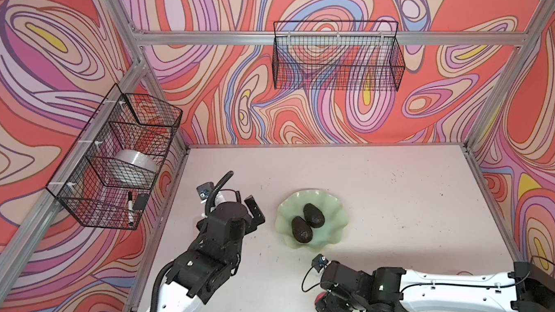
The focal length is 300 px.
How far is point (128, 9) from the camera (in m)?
0.856
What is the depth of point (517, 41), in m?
0.926
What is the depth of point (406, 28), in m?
0.935
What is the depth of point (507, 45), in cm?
95.2
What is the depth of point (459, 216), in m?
1.032
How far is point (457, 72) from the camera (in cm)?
104.4
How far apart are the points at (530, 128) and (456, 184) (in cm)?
29.7
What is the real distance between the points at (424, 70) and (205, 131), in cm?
86.2
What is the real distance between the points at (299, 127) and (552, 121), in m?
0.816
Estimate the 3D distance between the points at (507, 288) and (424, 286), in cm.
12.4
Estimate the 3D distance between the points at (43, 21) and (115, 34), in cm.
24.5
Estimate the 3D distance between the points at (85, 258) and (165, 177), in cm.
44.4
